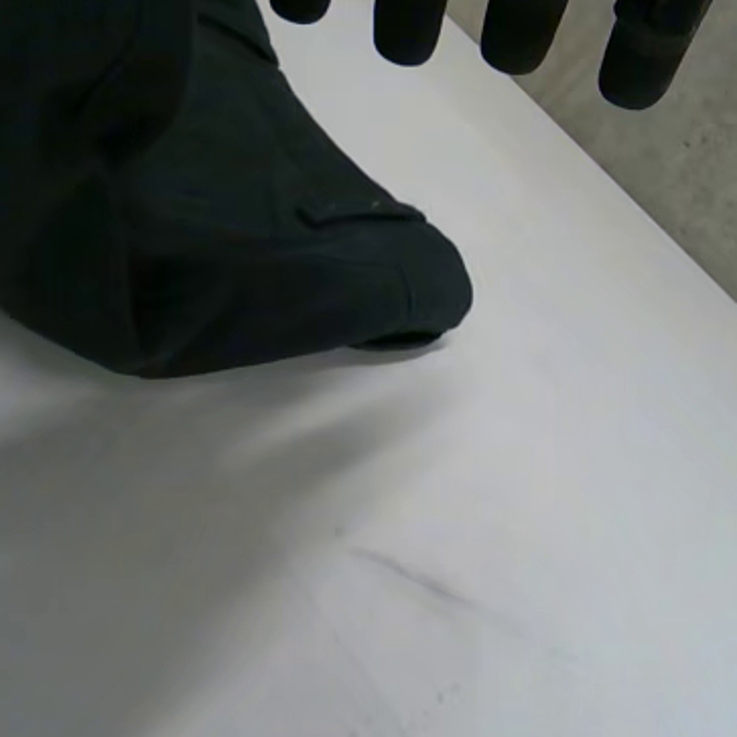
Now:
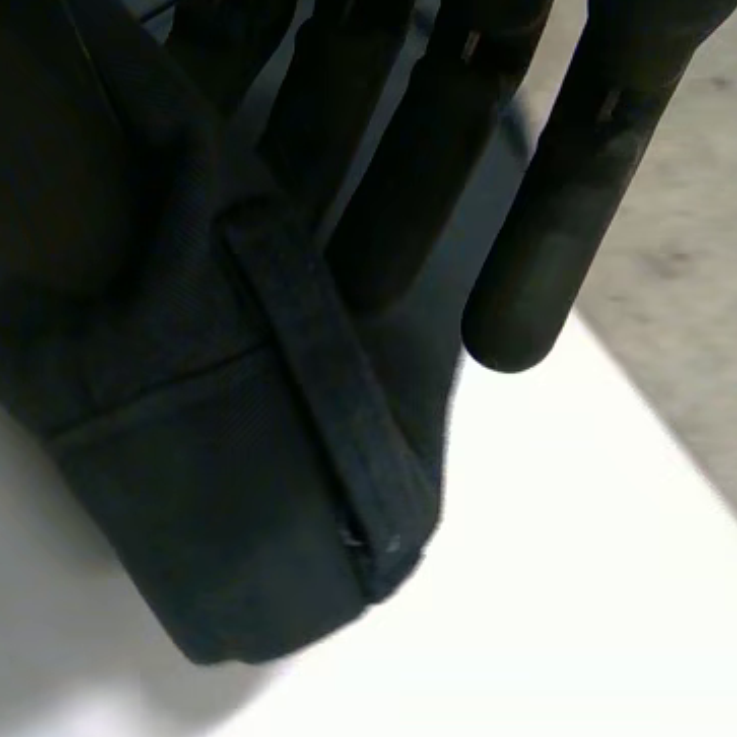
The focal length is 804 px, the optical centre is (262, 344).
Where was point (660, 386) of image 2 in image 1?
out of view
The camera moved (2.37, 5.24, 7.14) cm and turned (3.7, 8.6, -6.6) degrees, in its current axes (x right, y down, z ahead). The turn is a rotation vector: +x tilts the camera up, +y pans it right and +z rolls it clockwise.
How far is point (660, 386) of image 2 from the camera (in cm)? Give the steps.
Match in image 1: out of view, so can't triangulate
Depth by eye ≈ 57.5 cm
